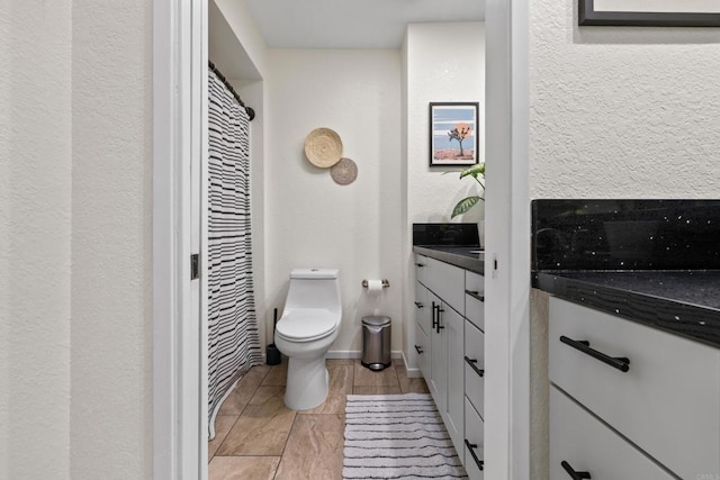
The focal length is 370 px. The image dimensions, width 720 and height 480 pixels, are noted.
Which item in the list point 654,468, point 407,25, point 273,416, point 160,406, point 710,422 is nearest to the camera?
point 710,422

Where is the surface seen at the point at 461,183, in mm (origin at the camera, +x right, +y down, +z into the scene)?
(702, -388, 2553)

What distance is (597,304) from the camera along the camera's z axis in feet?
2.12

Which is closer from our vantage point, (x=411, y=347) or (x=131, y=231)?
(x=131, y=231)

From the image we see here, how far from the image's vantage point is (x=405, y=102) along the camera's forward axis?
2645mm

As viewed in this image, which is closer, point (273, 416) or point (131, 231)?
point (131, 231)

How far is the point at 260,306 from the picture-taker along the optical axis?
286cm

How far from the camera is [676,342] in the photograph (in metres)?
0.50

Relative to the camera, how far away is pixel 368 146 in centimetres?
292

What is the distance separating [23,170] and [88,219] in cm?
15

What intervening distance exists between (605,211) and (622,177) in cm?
10

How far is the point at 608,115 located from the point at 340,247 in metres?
2.22

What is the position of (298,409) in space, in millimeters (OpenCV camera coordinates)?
(-346, 959, 2088)

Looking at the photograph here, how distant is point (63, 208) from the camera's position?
33.3 inches

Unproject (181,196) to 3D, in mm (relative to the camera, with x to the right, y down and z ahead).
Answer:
(-409, -101, 850)

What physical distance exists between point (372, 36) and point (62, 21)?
227cm

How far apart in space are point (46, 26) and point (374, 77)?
2398 mm

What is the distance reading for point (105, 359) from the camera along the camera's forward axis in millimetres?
858

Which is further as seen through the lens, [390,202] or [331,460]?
[390,202]

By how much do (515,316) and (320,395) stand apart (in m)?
1.61

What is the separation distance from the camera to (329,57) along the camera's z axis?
291cm

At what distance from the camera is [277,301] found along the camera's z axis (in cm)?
293

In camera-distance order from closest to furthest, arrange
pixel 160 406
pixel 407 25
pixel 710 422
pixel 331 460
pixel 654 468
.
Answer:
1. pixel 710 422
2. pixel 654 468
3. pixel 160 406
4. pixel 331 460
5. pixel 407 25
